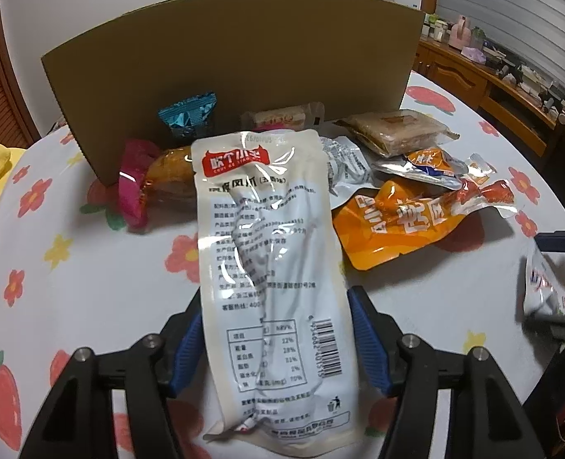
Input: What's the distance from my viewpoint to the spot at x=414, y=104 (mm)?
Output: About 257 mm.
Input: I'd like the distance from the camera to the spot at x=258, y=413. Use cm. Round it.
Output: Somewhere near 7 cm.
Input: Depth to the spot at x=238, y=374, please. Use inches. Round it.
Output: It's 3 in away.
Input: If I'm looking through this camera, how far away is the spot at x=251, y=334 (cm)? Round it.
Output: Somewhere near 9 cm.
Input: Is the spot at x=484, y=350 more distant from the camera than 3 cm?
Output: Yes.
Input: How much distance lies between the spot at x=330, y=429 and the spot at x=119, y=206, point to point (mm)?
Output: They're about 188 mm apart.
